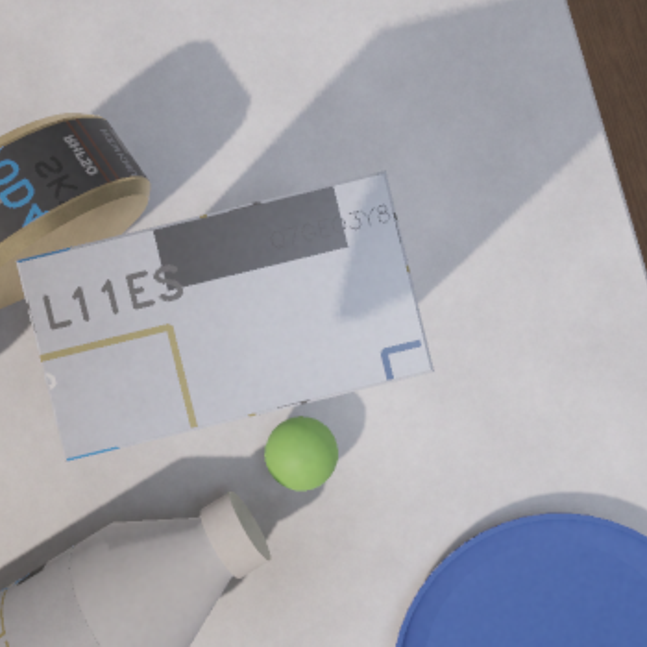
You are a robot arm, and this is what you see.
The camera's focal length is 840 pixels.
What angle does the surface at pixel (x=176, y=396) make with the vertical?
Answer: 90 degrees
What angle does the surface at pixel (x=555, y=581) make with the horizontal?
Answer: 0 degrees
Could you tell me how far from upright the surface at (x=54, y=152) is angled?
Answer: 54 degrees
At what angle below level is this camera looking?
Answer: 88 degrees
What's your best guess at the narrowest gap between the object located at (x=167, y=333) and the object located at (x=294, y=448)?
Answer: 20 mm
